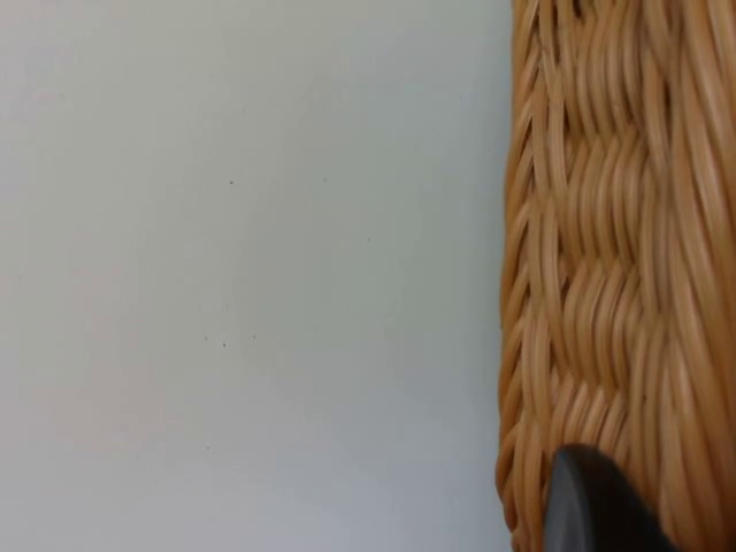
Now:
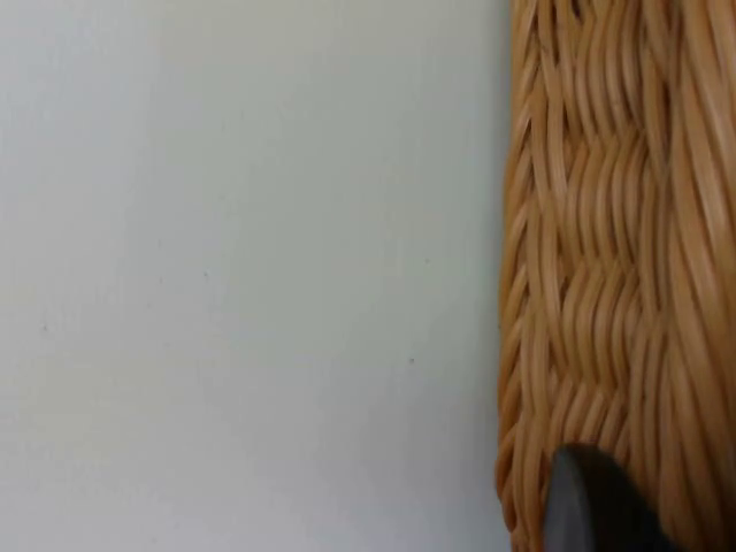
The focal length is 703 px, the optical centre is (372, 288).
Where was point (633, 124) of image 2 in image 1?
moved
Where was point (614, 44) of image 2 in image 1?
moved
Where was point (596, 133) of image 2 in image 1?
moved
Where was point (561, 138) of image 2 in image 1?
moved
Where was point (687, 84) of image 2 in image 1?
moved
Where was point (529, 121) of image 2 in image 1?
moved
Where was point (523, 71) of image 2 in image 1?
moved
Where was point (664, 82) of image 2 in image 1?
moved
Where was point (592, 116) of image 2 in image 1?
moved
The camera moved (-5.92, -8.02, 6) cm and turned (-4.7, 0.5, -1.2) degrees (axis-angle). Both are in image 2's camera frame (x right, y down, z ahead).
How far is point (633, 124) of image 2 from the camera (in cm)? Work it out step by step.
Same point in image 1: it moved, so can't triangulate
Depth by eye ~ 13.7 cm
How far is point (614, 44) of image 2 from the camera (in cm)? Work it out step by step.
Same point in image 1: it moved, so can't triangulate
Depth by eye ~ 14.1 cm
